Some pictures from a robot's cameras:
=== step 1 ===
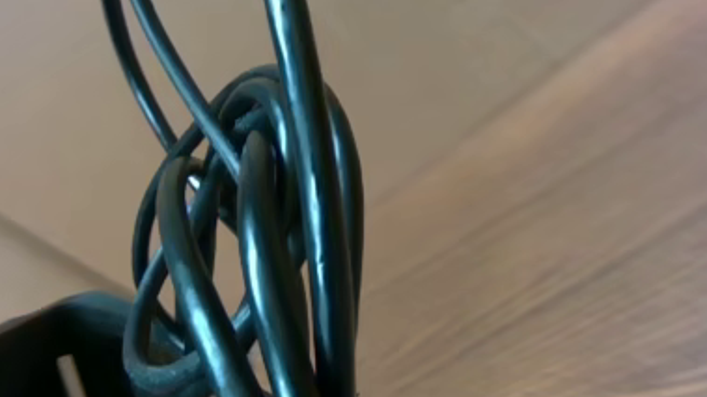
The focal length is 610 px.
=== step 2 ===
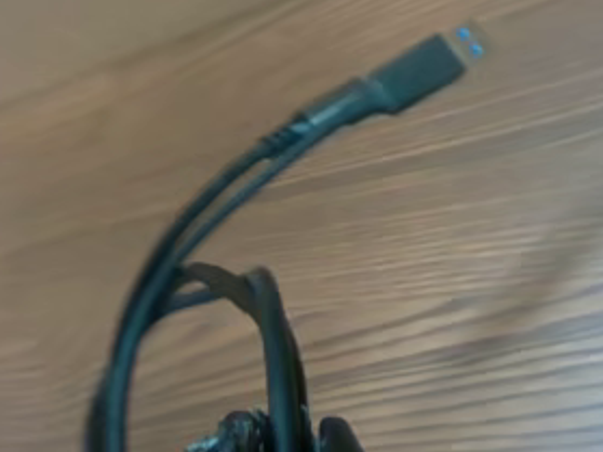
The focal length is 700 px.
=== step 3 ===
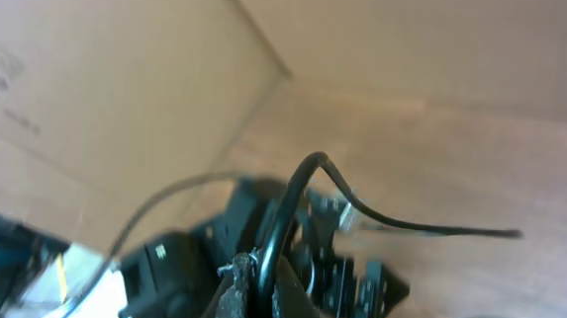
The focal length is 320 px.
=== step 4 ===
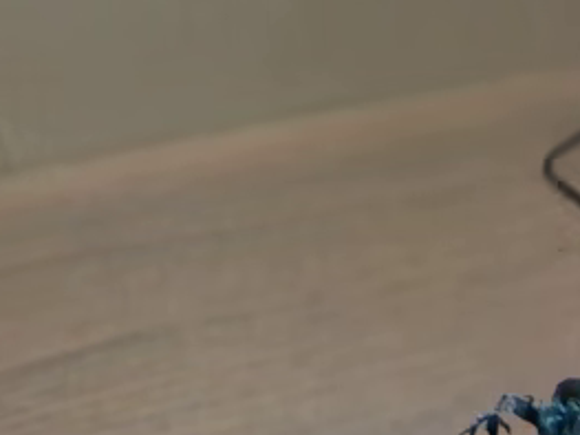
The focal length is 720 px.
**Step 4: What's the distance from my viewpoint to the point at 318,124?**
Measured from the camera, the point at 318,124 is 609 millimeters away.

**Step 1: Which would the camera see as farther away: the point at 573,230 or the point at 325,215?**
As for the point at 573,230 and the point at 325,215, the farther away is the point at 573,230.

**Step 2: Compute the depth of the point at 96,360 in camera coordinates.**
The range from the camera to the point at 96,360 is 538 millimeters.

